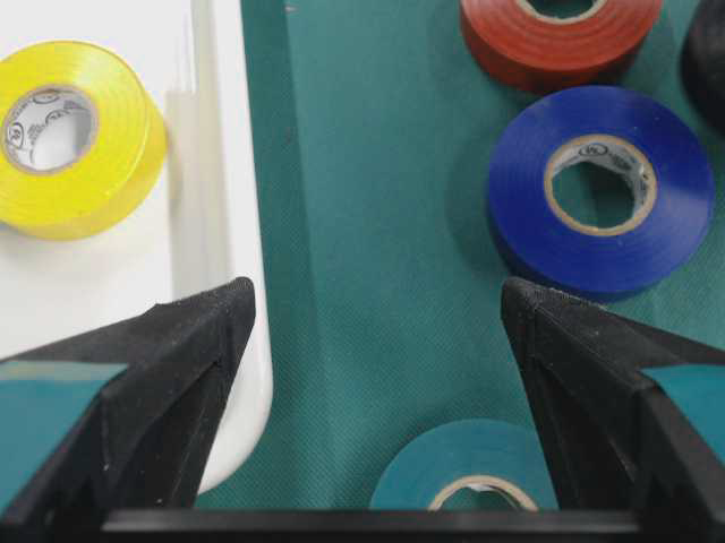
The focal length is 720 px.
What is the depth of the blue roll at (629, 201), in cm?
23.7
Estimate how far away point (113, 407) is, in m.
0.091
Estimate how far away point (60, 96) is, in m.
0.276
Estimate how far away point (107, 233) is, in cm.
27.7
